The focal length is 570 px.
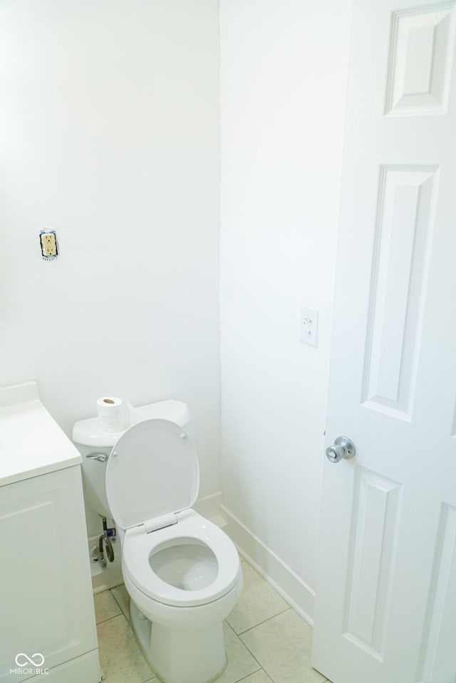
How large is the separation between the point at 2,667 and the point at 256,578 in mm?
1048

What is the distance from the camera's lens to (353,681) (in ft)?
5.86

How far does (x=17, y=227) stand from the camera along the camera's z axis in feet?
6.09

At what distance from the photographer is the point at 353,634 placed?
5.74ft

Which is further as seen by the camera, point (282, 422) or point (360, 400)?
point (282, 422)

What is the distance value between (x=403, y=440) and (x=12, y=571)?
1.14 metres

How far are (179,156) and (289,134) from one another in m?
0.48

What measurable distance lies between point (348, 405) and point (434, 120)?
757 millimetres

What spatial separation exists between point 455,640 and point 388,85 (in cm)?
140

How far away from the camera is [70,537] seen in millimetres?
1685

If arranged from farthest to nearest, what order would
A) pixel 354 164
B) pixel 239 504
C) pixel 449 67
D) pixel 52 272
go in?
pixel 239 504 > pixel 52 272 > pixel 354 164 > pixel 449 67

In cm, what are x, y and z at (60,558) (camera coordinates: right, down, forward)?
(-50, 65, 168)

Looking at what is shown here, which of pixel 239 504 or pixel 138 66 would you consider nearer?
pixel 138 66

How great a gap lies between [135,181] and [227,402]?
0.99m

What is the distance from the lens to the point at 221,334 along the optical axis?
7.89 ft

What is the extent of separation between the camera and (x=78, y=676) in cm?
183

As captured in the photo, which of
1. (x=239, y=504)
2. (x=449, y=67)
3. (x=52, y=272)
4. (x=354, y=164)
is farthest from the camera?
(x=239, y=504)

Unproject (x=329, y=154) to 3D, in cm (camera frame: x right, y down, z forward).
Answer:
(30, -56, 168)

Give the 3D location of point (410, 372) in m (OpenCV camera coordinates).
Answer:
(0.46, 0.08, 1.42)

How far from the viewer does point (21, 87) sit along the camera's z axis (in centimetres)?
177

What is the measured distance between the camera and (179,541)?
2008 millimetres

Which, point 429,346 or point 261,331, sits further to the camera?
point 261,331

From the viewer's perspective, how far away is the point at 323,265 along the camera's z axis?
1.78 meters
